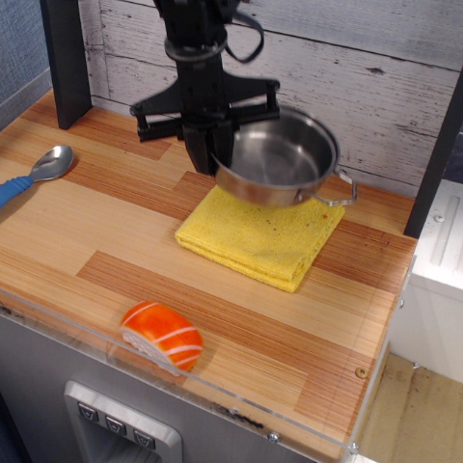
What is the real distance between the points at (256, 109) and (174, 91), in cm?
5.9
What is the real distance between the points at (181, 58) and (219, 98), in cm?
4.5
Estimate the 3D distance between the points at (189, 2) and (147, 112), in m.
0.09
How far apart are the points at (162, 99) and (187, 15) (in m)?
0.07
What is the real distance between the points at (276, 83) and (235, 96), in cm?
2.9
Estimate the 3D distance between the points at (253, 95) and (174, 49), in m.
0.07
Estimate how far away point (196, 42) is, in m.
0.36
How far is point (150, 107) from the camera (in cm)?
40.5
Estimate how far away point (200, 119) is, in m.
0.42
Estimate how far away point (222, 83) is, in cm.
38.4
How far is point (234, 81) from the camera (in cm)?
40.8
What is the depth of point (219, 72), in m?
0.38
